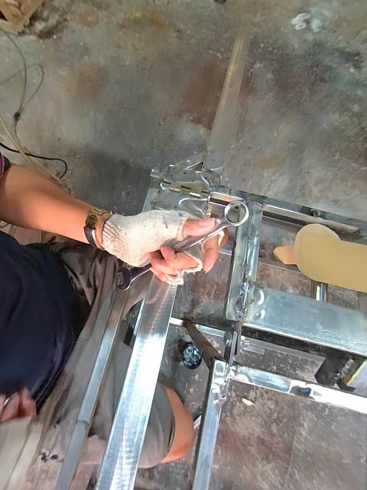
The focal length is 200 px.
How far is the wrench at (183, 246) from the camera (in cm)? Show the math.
Edges: (116, 281), (248, 208)
Real span across the view ~ 19.3 cm
Span in pixels = sqrt((248 - 116)**2 + (281 - 208)**2) = 151 px
Depth = focal length * real span / span in pixels = 200 * 19.3 / 151 = 25.6 cm
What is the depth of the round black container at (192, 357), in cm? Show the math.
Edges: (191, 342), (191, 369)
Real span across the view ~ 8.6 cm
Span in pixels = 369 - 342 = 27 px
Depth = focal length * real span / span in pixels = 200 * 8.6 / 27 = 63.7 cm
